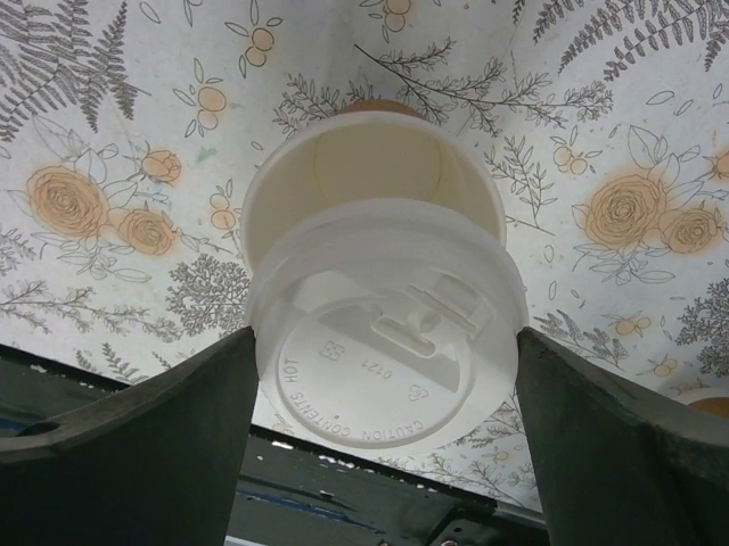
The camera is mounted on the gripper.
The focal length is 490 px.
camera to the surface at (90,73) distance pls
22.8 centimeters
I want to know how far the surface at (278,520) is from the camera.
38.8 centimeters
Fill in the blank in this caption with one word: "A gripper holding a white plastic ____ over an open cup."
lid
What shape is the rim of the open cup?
The rim of the cup is round.
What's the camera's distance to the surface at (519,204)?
25.2 centimeters
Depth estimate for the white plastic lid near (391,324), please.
13.7 centimeters
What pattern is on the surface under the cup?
It has orange roses, small round berries and dark sprigs of leaves on a pale background.
